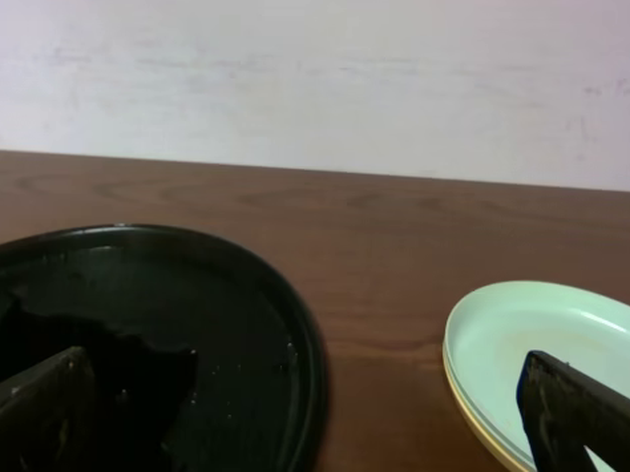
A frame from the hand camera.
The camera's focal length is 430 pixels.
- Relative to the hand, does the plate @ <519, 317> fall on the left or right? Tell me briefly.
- Right, no doubt.
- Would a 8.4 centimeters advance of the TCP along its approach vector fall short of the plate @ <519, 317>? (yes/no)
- Yes
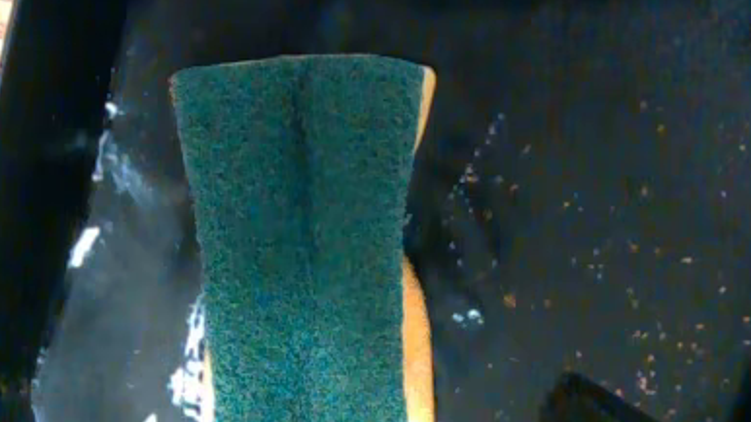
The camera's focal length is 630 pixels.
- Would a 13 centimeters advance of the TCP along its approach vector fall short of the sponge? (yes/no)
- No
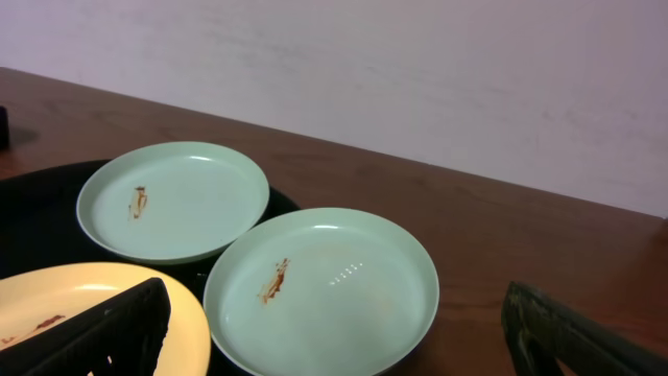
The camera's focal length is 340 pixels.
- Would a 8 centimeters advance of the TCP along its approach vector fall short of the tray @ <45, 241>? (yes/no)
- Yes
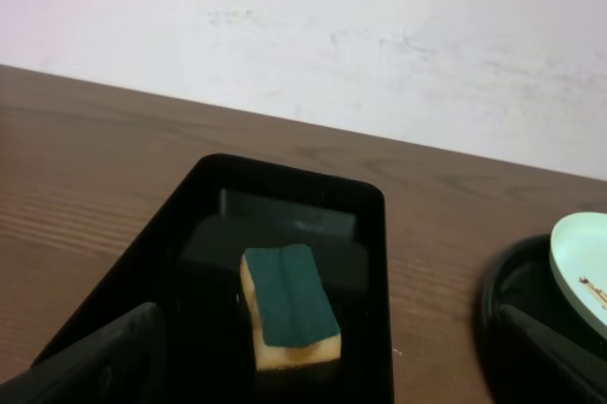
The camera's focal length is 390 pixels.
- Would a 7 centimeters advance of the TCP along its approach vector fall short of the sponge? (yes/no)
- Yes
